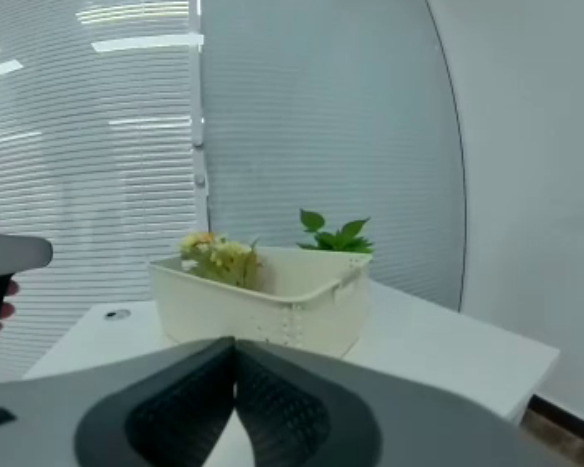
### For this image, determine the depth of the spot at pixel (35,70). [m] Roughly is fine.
0.43 metres

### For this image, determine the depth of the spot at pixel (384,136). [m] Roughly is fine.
0.87 metres

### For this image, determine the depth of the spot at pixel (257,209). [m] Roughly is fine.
0.73 metres

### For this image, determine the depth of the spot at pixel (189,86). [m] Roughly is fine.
0.62 metres

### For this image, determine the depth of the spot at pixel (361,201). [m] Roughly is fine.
0.85 metres

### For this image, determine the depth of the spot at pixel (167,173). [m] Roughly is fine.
0.63 metres

